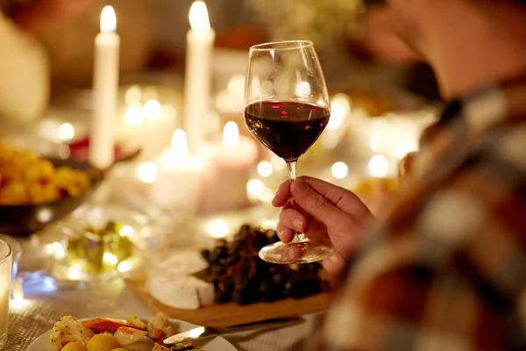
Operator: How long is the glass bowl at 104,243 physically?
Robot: 13.0 centimeters
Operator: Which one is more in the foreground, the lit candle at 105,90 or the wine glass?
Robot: the wine glass
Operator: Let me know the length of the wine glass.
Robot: 22.7 centimeters
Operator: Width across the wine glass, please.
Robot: 8.7 centimeters
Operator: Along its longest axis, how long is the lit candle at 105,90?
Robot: 23.0 centimeters
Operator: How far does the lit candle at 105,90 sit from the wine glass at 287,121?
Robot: 48.6 centimeters
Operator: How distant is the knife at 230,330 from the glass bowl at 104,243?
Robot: 21.3 centimeters
